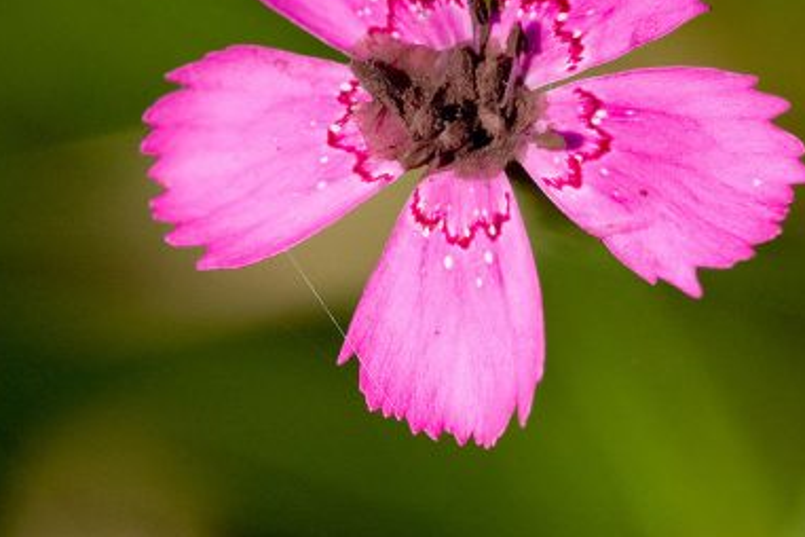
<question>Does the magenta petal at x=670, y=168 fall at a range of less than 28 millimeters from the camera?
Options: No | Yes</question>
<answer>No</answer>
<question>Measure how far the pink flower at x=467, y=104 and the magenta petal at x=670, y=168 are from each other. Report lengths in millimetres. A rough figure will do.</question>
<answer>6 millimeters.</answer>
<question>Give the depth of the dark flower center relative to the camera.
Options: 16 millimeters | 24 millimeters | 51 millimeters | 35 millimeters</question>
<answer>51 millimeters</answer>
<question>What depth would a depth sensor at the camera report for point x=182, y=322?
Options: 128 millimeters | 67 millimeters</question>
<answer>67 millimeters</answer>
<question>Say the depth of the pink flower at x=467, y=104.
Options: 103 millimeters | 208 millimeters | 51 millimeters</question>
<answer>51 millimeters</answer>
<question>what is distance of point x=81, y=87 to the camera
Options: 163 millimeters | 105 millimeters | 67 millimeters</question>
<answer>67 millimeters</answer>
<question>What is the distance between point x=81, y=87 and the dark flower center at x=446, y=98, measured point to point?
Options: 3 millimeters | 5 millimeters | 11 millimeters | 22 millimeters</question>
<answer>22 millimeters</answer>
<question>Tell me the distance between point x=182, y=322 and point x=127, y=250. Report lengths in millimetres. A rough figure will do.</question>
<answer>3 millimeters.</answer>
